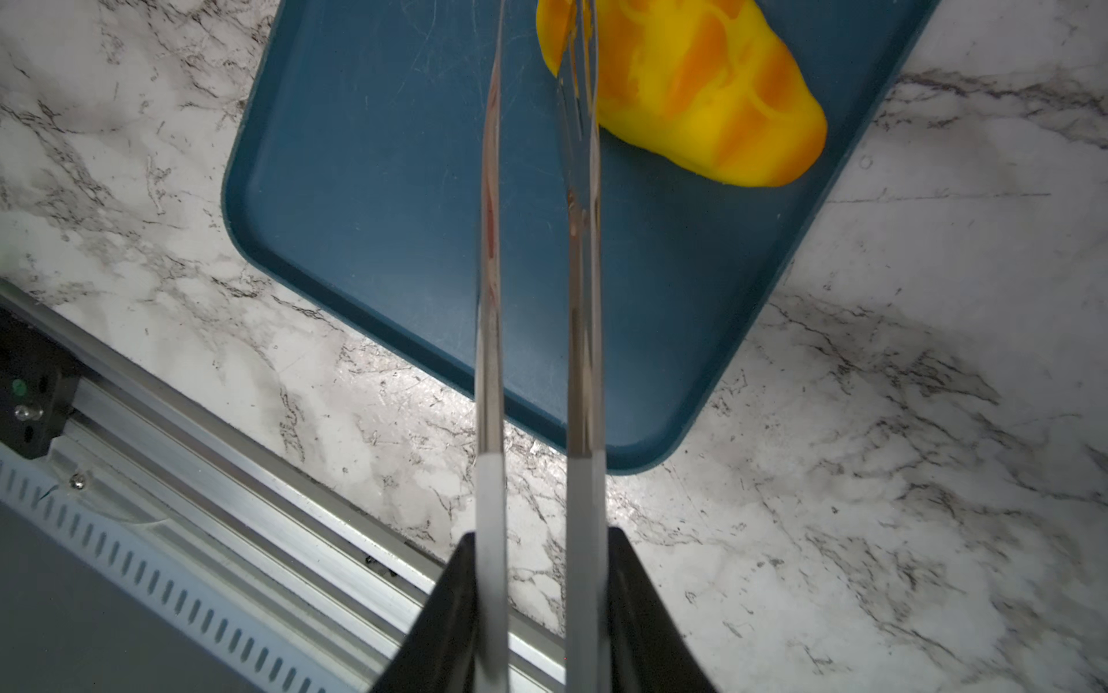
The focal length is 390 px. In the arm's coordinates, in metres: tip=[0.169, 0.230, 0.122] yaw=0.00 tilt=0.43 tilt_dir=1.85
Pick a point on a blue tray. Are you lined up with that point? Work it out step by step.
Blue tray: pixel (352, 186)
Going straight down, the gripper lands at: (542, 557)
Offset right in the picture ~ -0.116 m
Offset up in the picture ~ 0.119 m
Picture right, in the arm's axes = (cos(yaw), sin(yaw)) = (cos(0.00), sin(0.00)) = (1.000, 0.000)
Picture up, in the arm's axes = (-sin(yaw), cos(yaw)) = (0.000, 1.000)
Move = offset right * picture right + offset up * picture up = -0.116 * (1.000, 0.000) + 0.119 * (0.000, 1.000) = (-0.116, 0.119) m
Goal = tip + move = (0.169, 0.230) + (-0.116, 0.119) = (0.053, 0.349) m
Length of the move = sqrt((-0.116)**2 + 0.119**2) = 0.166 m
Lined up (within 0.02 m)? 0.166 >= 0.02, so no
